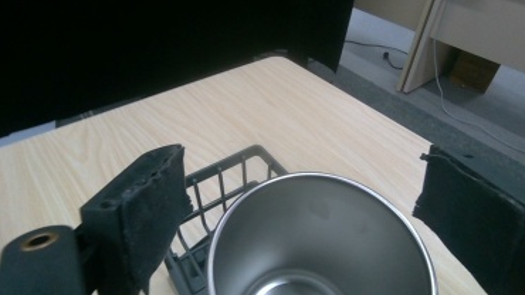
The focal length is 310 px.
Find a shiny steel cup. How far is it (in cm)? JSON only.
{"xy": [317, 253], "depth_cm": 16.9}
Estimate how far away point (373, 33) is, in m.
2.325
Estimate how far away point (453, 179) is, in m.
0.082
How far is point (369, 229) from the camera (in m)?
0.149
